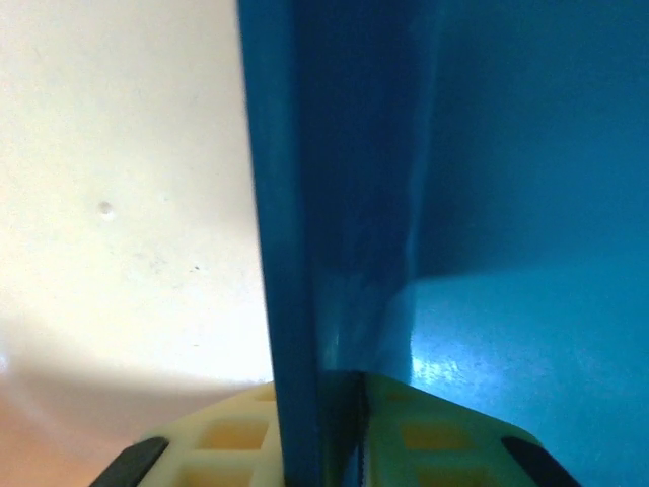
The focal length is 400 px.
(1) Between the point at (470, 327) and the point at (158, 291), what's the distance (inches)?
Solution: 4 inches
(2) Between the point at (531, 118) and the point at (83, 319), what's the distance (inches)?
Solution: 6 inches
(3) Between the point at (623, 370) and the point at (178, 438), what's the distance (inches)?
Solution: 5 inches
